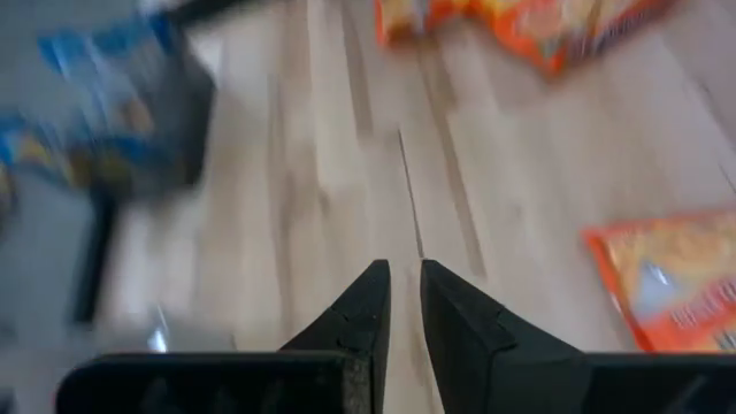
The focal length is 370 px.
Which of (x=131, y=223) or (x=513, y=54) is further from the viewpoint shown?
(x=131, y=223)

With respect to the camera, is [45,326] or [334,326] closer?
[334,326]

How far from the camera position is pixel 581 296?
245mm

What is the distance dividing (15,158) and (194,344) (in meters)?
0.214

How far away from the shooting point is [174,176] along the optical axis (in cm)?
38.7

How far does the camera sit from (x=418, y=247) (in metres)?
0.297

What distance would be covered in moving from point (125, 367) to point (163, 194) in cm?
42.5

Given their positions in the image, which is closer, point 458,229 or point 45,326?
point 458,229

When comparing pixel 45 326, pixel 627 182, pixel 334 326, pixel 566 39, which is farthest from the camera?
pixel 45 326

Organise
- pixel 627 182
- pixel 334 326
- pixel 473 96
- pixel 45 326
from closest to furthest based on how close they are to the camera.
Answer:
pixel 334 326 → pixel 627 182 → pixel 473 96 → pixel 45 326

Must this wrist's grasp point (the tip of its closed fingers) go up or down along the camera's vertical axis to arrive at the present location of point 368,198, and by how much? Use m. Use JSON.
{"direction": "up", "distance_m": 0.030}

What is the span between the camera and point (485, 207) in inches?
11.43

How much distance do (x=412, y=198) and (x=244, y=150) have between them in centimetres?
20.6

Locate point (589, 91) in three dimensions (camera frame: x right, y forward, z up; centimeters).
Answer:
(17.5, 29.6, 9.6)

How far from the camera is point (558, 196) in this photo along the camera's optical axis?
0.899 ft

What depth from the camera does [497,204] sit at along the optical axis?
28.8 cm

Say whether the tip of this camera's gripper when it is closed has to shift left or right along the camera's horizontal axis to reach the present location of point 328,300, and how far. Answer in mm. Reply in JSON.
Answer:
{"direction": "left", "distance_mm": 45}

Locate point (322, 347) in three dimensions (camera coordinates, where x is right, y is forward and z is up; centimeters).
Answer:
(-0.8, 5.9, -2.2)

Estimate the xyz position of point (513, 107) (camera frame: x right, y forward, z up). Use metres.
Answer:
(0.121, 0.315, 0.087)

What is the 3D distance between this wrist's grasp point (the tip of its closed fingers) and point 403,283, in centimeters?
18.5

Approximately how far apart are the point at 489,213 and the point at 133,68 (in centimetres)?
38.5

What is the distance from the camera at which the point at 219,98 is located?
0.460 metres

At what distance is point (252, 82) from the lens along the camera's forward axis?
1.472 feet

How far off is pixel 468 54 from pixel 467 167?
0.121 metres

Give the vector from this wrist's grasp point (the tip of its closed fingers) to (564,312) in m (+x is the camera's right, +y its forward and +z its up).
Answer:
(0.117, 0.135, -0.048)

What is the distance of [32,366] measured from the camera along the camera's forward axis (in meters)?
0.322

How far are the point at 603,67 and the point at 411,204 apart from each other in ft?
0.628
